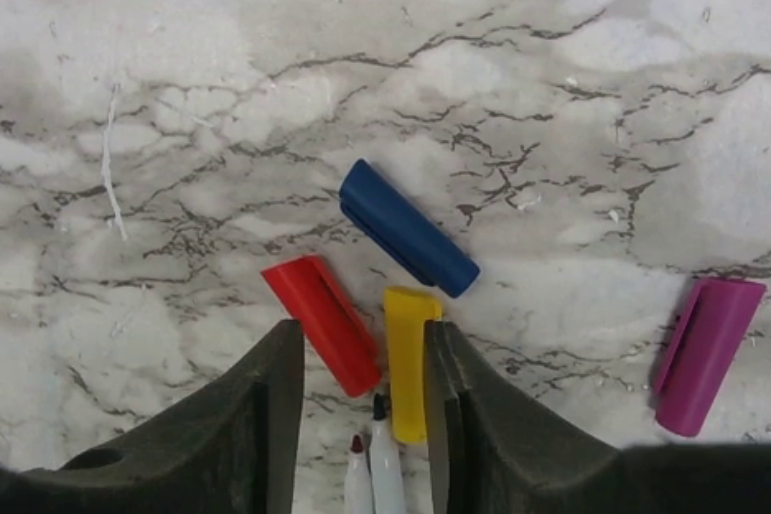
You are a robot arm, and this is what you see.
> To crop the yellow cap at <407, 307> out of the photo while keeping the blue cap at <369, 201>, which edge should you trim from: bottom or top?
bottom
> Stitching this image onto the left end of a panorama, would the purple cap at <722, 307> sit nearer the stitch line than the far edge?
yes
> Is the purple cap at <722, 307> the wrong answer to 'which is more to the right in this image, the purple cap at <722, 307> or the red cap at <303, 284>?'
no
